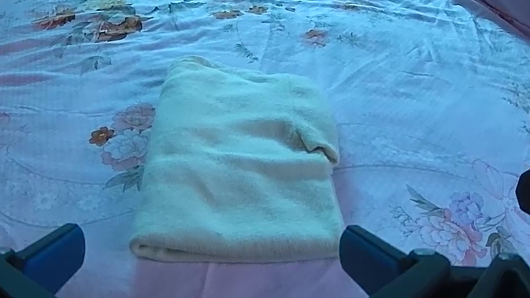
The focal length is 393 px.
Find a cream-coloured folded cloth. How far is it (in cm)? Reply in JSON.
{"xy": [241, 168], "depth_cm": 35.6}
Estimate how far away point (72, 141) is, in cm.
44.0
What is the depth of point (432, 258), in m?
0.088
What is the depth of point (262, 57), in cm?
58.7
